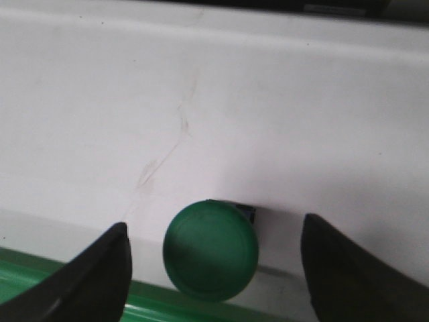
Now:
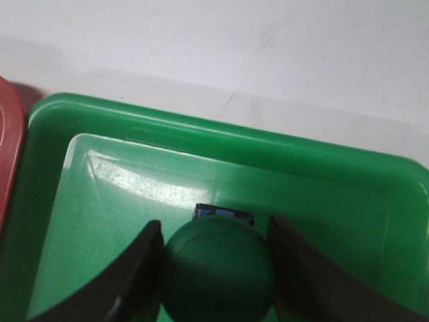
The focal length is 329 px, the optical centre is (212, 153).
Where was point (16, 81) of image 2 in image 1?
out of view
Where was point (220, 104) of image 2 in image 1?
hidden
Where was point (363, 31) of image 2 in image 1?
[245, 165]
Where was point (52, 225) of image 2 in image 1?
out of view
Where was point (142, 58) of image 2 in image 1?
[28, 193]
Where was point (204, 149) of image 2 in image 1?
hidden
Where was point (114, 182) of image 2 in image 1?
out of view
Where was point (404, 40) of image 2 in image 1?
[287, 175]
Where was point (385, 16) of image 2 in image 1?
[268, 150]
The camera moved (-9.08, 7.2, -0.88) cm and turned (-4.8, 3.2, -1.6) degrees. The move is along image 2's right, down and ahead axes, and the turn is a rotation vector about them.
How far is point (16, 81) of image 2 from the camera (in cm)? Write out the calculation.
In image 1: out of view, so can't triangulate
Depth by eye ≈ 23.7 cm
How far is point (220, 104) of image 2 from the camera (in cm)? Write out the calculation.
In image 1: hidden, so can't triangulate
Depth by eye ≈ 22.4 cm
